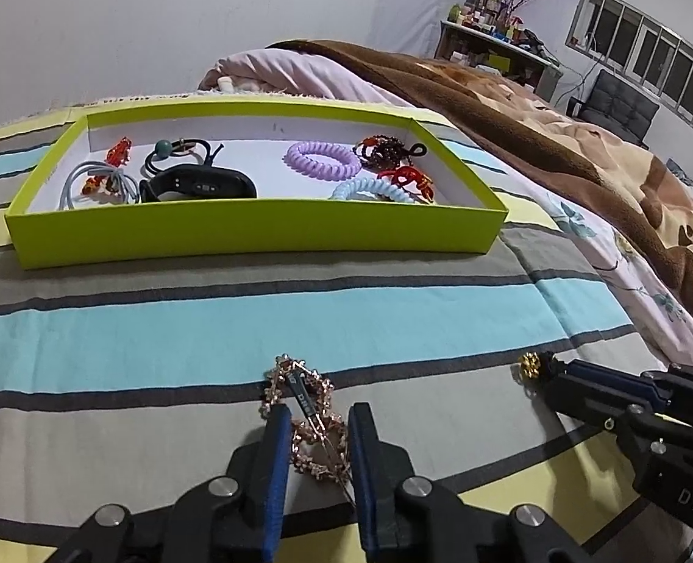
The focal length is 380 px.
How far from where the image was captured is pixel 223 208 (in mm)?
156

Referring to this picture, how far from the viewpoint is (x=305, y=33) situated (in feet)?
4.389

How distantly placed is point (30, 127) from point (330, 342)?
39.5 cm

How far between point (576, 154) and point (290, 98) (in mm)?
567

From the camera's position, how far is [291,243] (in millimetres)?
183

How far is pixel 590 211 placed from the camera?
50.4 centimetres

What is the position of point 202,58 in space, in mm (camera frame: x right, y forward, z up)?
(-489, 1097, 814)

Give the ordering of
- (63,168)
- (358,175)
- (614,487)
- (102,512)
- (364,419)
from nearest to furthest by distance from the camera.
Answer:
(102,512), (364,419), (614,487), (63,168), (358,175)

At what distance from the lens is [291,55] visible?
1.882 feet

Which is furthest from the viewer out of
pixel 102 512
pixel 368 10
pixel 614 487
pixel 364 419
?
pixel 368 10

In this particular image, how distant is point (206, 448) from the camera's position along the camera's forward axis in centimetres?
11.0

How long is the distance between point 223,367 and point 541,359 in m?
0.148

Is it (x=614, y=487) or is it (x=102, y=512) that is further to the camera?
(x=614, y=487)

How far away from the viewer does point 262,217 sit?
6.53 inches

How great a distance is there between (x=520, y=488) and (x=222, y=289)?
0.154 meters

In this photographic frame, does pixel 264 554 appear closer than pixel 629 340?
Yes

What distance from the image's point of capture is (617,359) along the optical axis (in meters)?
0.188

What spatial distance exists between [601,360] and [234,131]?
0.304 m

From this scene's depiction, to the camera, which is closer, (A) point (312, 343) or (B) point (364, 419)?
(B) point (364, 419)

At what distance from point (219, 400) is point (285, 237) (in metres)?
0.086

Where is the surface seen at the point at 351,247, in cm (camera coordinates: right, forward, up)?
(0.3, 19.6, 1.8)

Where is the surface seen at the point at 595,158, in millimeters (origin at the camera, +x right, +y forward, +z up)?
(562, 678, 288)

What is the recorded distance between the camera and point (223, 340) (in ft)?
0.468
